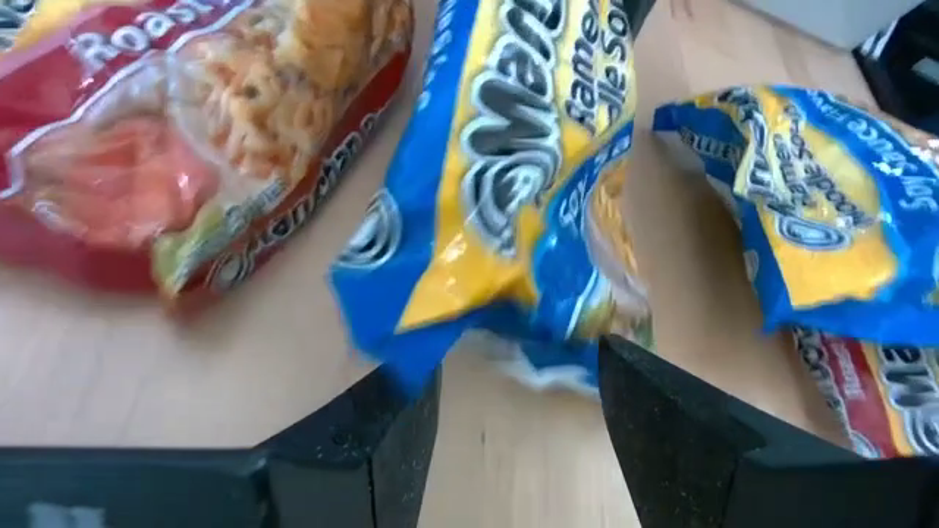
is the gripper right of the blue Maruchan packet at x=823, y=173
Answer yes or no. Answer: no
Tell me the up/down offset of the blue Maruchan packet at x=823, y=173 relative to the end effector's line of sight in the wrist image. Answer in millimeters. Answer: The blue Maruchan packet at x=823, y=173 is 28 mm up.
